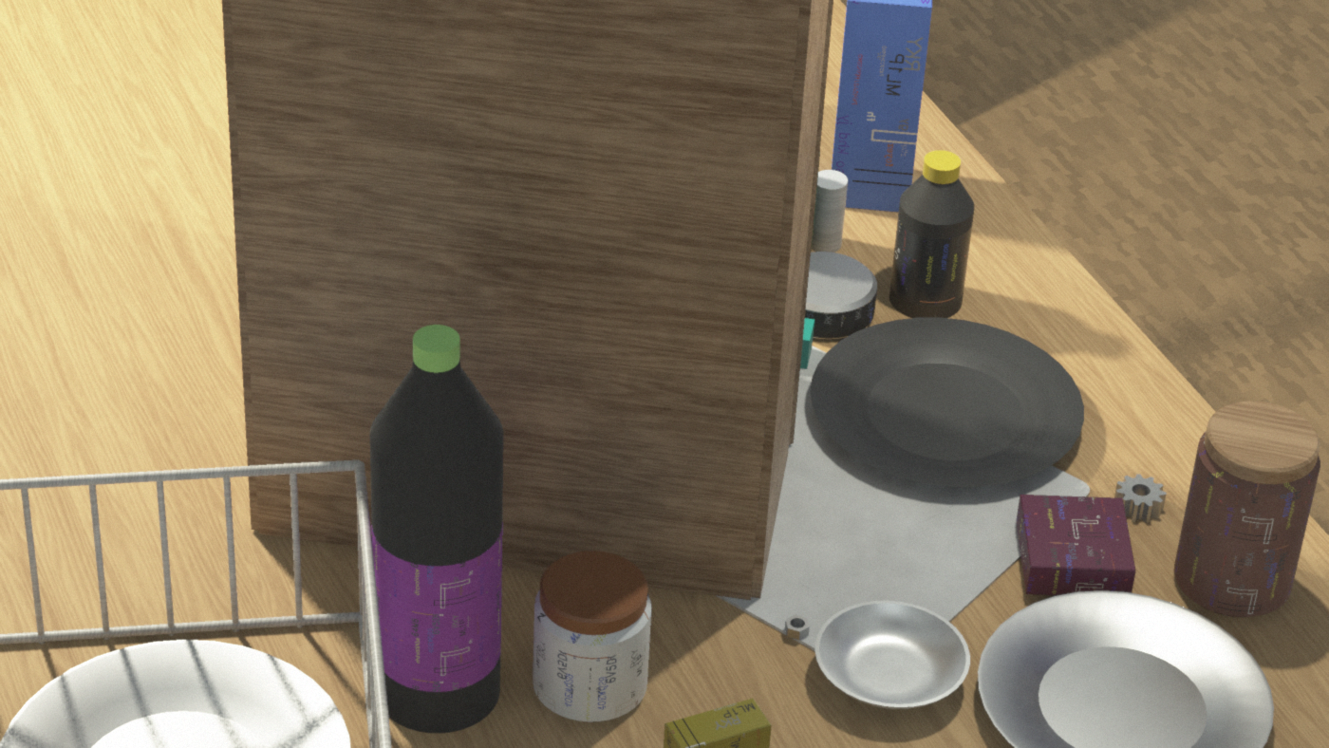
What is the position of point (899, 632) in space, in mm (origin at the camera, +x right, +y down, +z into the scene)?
(171, 188, 2134)

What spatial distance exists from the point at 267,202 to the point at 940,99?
7.795ft

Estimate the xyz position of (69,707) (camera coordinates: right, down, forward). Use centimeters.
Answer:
(-41.0, 23.0, 202.8)

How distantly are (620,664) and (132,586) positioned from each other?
383 millimetres

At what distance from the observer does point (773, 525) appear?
2.21m

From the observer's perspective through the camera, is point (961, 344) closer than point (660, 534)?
No

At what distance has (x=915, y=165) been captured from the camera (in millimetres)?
2639

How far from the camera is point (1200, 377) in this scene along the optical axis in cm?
377.2

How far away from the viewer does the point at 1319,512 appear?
3.57 m

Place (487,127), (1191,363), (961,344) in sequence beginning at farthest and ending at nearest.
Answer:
(1191,363) > (961,344) > (487,127)

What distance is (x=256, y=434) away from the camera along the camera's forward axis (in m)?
2.14

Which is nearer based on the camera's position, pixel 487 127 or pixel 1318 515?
pixel 487 127

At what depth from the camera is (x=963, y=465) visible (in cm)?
228.7

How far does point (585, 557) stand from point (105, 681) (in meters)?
0.34

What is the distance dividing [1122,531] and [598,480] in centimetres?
40.2

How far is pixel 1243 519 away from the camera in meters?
2.12

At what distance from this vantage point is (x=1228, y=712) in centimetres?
208.3
